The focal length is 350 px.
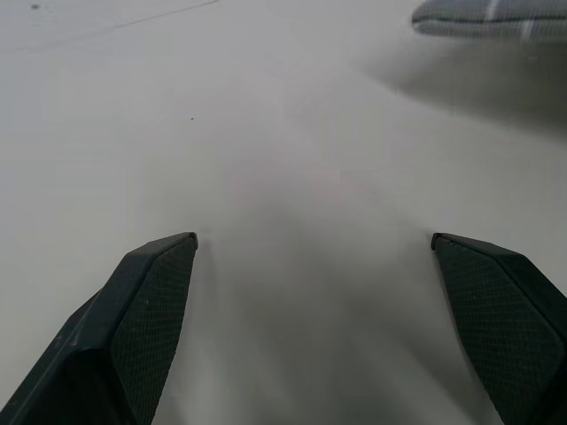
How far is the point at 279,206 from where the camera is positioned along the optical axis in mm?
116

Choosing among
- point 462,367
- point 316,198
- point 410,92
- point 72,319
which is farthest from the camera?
point 410,92

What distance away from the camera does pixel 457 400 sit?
0.08 m

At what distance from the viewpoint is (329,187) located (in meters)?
0.12

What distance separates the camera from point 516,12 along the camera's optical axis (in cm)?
10.3

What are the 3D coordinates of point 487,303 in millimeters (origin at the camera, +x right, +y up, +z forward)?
(43, -19, 73)

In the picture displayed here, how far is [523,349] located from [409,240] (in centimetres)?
4.6

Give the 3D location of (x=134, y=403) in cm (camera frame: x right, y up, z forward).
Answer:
(-2.7, -3.4, 6.3)

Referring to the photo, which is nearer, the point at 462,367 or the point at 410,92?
the point at 462,367

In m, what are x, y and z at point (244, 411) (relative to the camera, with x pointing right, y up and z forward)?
(-0.009, -0.046, 0.081)

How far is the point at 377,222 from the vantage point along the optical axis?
0.11 m

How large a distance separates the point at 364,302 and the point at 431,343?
0.02 m

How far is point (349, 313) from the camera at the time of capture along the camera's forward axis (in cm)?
9.3

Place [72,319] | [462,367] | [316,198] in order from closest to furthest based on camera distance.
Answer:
[72,319]
[462,367]
[316,198]

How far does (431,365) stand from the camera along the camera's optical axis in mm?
85

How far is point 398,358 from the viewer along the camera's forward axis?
8.6cm

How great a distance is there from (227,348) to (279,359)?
14 mm

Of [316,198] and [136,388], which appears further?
[316,198]

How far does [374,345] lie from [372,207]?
4.3 cm

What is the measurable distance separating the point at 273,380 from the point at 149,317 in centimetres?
3.6

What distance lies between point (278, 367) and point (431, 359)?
1.48 inches

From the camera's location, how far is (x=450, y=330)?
0.293 ft

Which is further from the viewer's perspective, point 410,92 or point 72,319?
point 410,92
